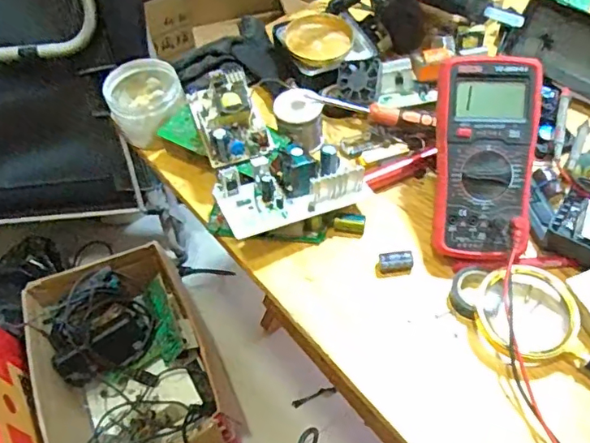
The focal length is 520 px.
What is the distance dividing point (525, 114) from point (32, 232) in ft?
3.374

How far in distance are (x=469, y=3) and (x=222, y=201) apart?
15.76 inches

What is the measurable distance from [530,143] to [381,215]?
15.7cm

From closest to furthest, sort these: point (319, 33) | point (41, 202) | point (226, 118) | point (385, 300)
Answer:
point (385, 300) → point (226, 118) → point (319, 33) → point (41, 202)

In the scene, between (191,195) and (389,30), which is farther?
(389,30)

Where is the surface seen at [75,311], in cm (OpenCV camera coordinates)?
(-38.4, 16.2, 94.4)

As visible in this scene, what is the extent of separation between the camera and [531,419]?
40.6 cm

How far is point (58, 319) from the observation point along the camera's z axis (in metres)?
0.935

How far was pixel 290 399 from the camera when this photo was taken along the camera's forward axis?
38.90 inches

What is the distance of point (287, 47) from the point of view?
665mm

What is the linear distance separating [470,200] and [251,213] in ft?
0.686

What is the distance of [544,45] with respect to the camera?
2.113 ft

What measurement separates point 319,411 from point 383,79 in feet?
2.071

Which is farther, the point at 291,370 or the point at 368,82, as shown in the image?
the point at 291,370

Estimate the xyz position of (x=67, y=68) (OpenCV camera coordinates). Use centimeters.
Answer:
(-34.6, -23.1, 85.7)

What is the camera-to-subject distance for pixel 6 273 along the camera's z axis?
3.824 ft

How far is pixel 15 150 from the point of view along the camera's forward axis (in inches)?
39.02

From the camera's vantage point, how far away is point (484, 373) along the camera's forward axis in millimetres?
440

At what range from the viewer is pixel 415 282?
503 millimetres

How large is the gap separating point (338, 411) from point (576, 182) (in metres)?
0.638

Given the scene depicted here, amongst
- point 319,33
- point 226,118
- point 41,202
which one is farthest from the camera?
point 41,202

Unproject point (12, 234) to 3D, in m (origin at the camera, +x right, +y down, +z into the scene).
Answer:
(-0.585, 0.032, 1.142)
